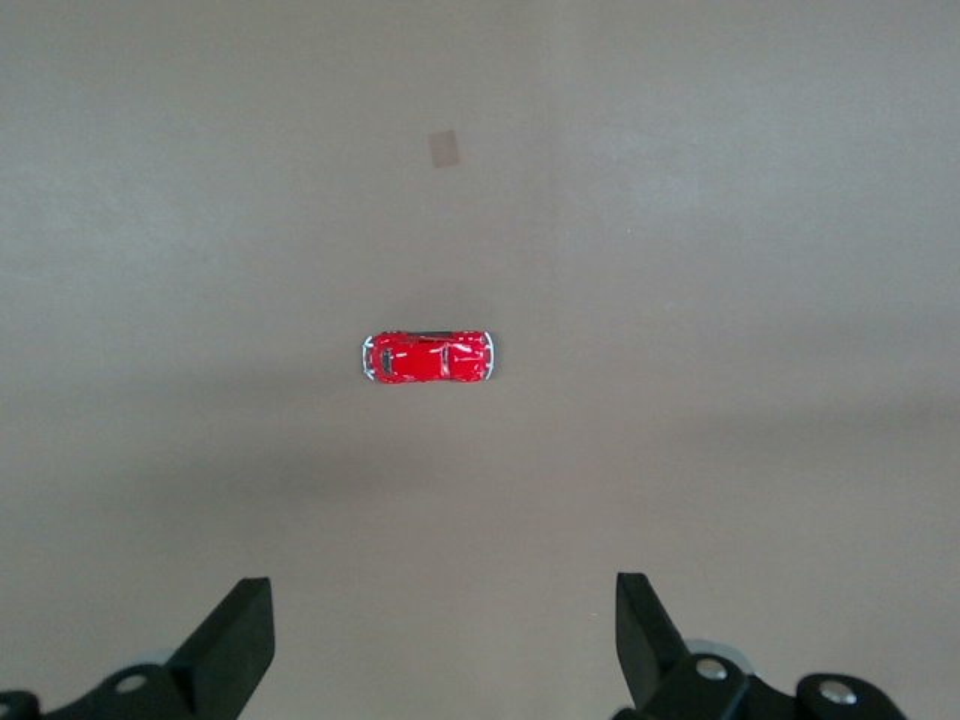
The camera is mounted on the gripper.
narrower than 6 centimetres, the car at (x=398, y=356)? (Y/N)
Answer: Y.
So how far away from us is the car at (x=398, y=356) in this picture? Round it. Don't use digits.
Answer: Fifty-one centimetres.
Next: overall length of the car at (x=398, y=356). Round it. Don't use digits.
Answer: Twelve centimetres.
